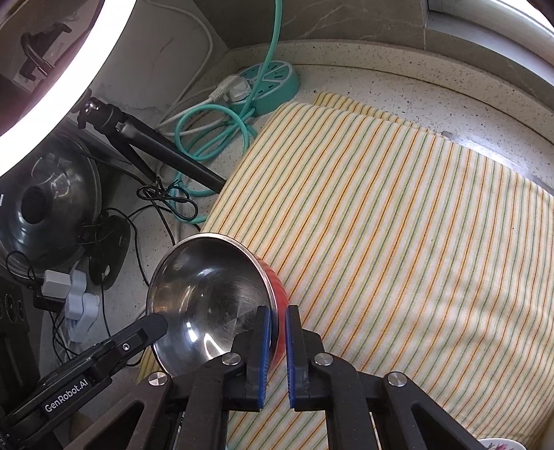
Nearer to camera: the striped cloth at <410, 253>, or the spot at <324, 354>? Pretty sure it's the spot at <324, 354>.
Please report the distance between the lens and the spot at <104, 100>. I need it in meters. About 0.243 meters.
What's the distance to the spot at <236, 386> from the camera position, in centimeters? Estimated at 6.2 centimeters.
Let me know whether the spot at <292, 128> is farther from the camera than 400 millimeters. Nope.
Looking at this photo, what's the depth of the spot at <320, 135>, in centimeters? It's roughly 21.9 centimeters from the lens.
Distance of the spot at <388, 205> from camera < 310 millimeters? Yep.
